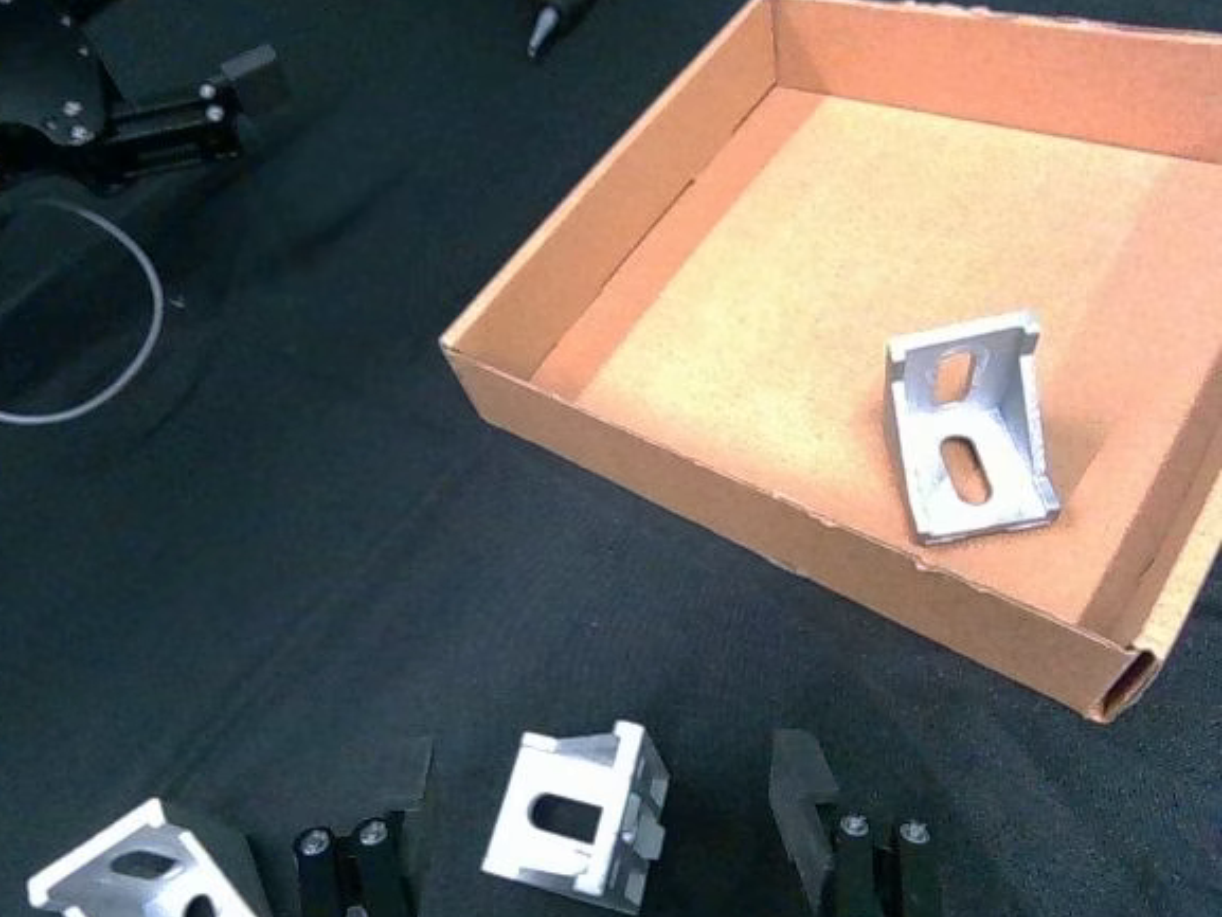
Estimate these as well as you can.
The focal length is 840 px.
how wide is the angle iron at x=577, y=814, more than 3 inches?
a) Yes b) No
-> b
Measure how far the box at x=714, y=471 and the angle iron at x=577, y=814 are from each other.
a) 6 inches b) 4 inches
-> b
